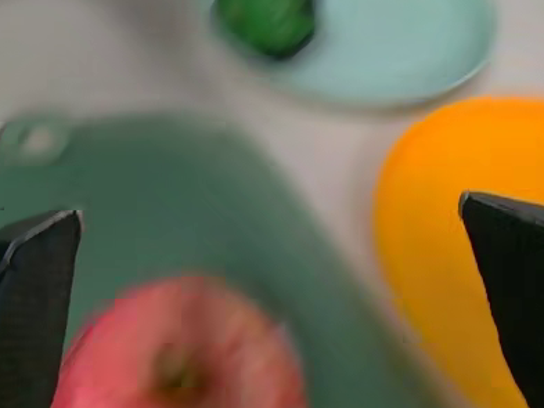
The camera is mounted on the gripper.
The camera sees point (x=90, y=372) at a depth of 159 millimetres.
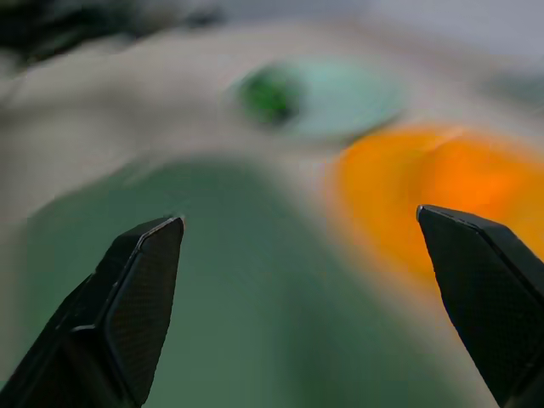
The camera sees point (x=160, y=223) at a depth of 86 millimetres.
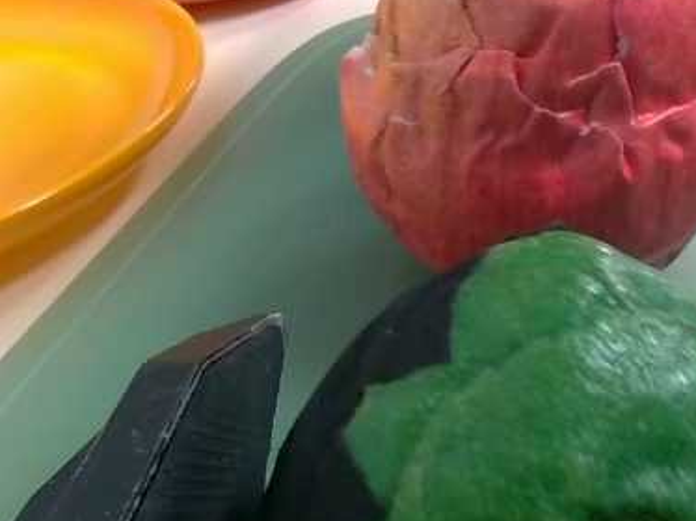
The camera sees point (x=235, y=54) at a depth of 268 millimetres.
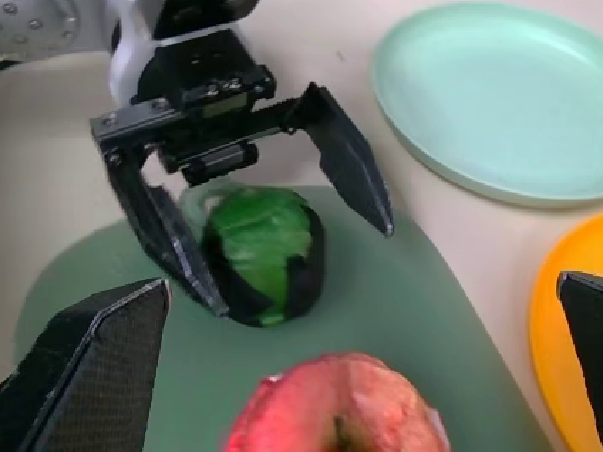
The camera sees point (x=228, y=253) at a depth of 224 millimetres.
